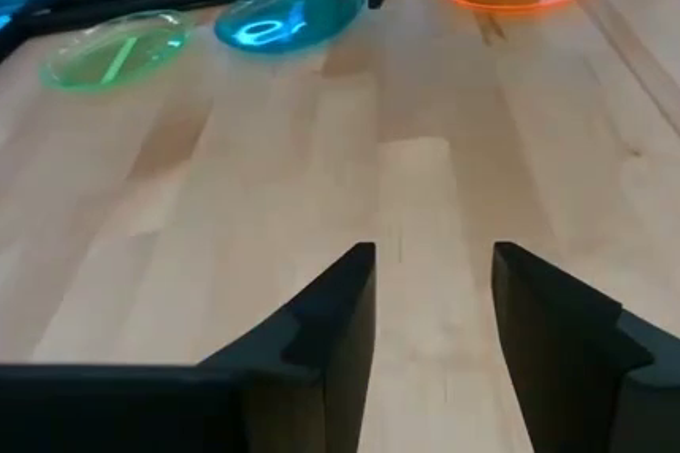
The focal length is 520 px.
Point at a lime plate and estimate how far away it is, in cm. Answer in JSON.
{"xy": [113, 49], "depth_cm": 55.2}
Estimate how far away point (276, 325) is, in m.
0.068
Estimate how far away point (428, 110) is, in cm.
38.5
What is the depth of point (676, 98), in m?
0.350
